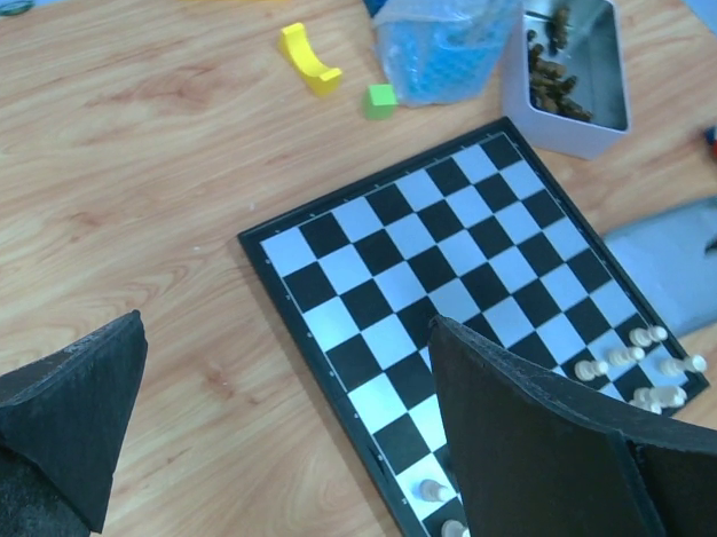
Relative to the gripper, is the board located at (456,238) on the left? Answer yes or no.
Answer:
No.
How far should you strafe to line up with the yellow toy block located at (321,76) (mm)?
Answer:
Right 29 mm.
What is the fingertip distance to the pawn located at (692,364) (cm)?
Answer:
44.8 cm.
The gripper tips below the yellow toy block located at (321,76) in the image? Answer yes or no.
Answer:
Yes.
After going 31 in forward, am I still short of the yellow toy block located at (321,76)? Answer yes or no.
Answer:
No.
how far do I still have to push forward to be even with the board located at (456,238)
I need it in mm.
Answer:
226 mm.
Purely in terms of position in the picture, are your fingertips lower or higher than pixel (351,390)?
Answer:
Higher.
